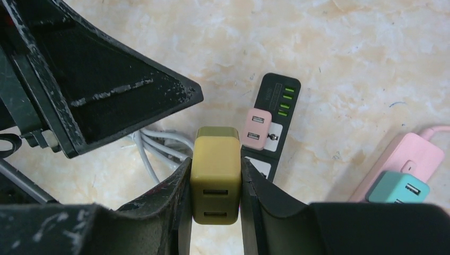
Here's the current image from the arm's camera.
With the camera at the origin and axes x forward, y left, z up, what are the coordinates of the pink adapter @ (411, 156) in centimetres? 25.3, -20.8, -3.1
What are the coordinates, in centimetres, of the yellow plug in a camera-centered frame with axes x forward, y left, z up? 11.1, 0.4, -2.4
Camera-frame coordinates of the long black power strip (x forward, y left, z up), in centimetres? 28.5, -6.7, 4.4
